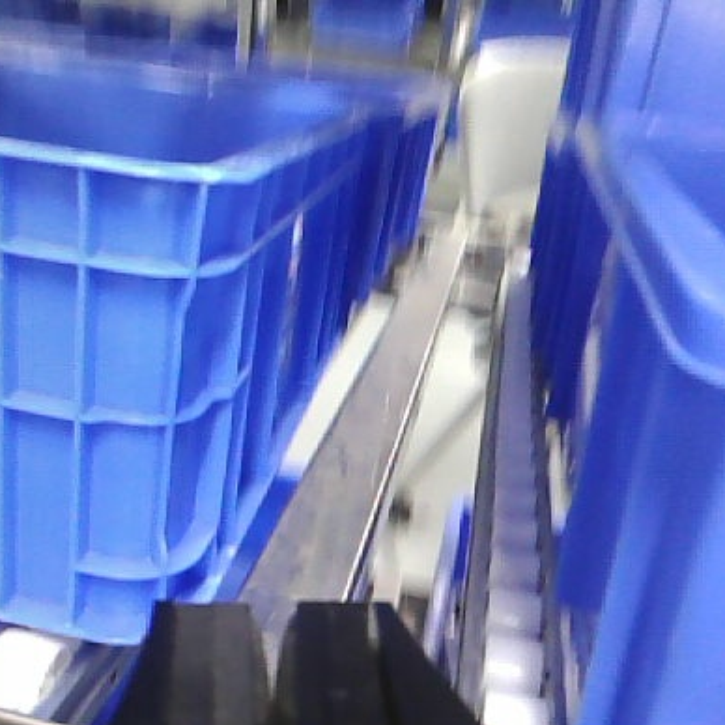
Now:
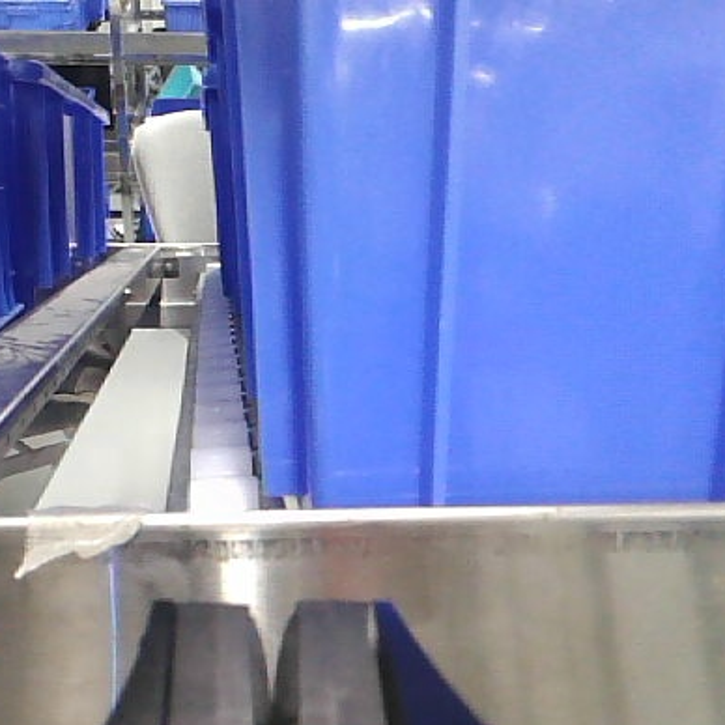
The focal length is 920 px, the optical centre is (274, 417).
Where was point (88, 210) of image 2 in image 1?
[415, 183]
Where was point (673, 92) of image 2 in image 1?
out of view
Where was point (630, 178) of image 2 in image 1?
out of view
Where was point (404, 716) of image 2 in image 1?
on the gripper
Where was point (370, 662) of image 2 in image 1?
on the gripper
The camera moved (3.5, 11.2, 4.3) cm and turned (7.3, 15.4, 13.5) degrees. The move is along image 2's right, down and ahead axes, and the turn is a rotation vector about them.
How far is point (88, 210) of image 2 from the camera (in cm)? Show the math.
In image 1: (415, 183)
Lens distortion: small
With the camera's turn undone = (415, 183) rotated by (-7.3, -15.4, -13.5) degrees = (124, 307)
Parallax in y = 307 - 210 = 97 px
Pixels from centre = 307 - 417 = -110 px
Depth = (focal length * move down - pixels from centre * move ahead) / parallax = (920 * 11.2 - (-110) * 4.3) / 97 = (10304 - (-473)) / 97 = 10777 / 97 = 111.1 cm
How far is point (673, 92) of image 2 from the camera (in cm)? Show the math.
In image 1: out of view, so can't triangulate
Depth by eye: about 18.5 cm
